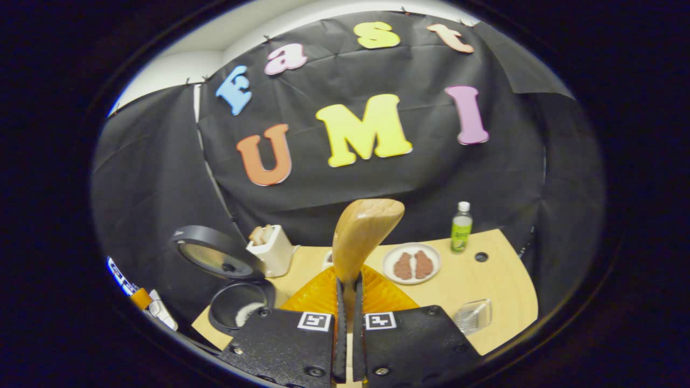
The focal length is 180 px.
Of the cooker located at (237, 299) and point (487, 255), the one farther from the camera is point (487, 255).
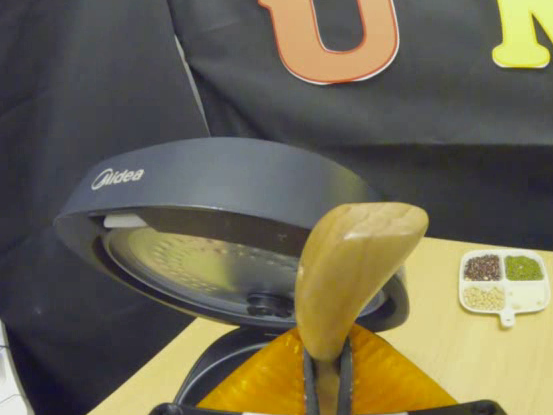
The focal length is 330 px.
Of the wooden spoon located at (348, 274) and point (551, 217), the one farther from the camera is point (551, 217).
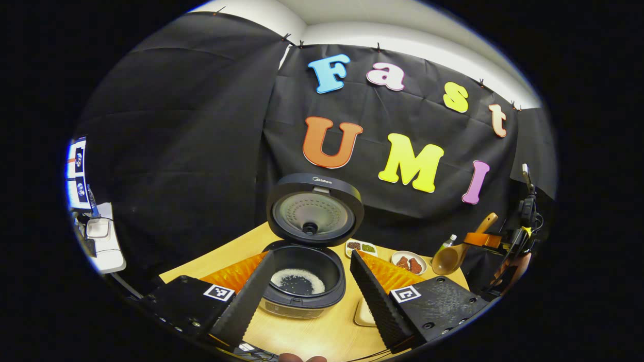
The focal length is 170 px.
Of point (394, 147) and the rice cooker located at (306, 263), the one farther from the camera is point (394, 147).
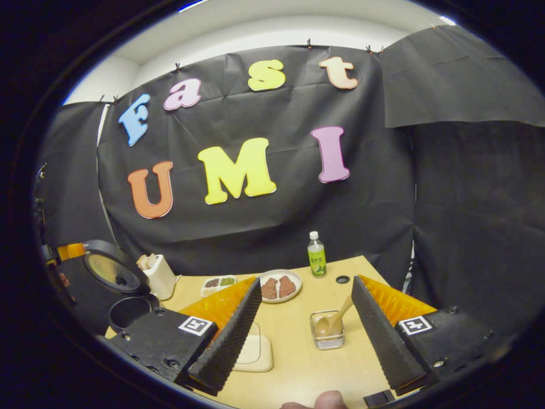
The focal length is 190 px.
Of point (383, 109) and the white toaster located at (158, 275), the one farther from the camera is point (383, 109).
